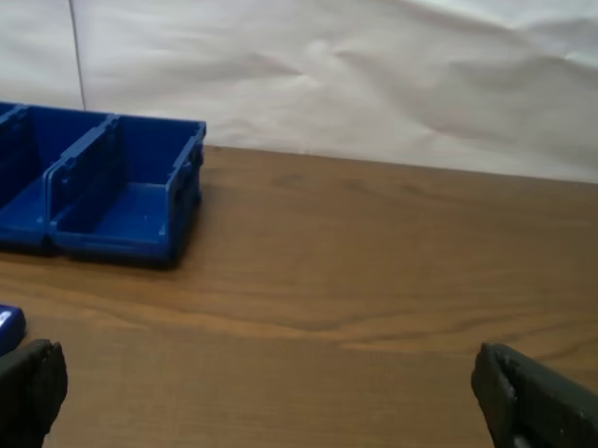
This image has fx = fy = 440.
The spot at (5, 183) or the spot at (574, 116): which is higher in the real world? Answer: the spot at (574, 116)
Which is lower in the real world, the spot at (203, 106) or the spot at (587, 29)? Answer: the spot at (203, 106)
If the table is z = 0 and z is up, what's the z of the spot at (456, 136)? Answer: around 5.0 cm
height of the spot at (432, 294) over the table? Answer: around 0.0 cm
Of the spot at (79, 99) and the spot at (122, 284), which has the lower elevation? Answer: the spot at (122, 284)
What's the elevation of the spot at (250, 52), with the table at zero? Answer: around 13.1 cm
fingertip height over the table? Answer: around 16.7 cm
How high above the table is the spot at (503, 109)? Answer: around 9.2 cm
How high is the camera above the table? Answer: around 24.3 cm
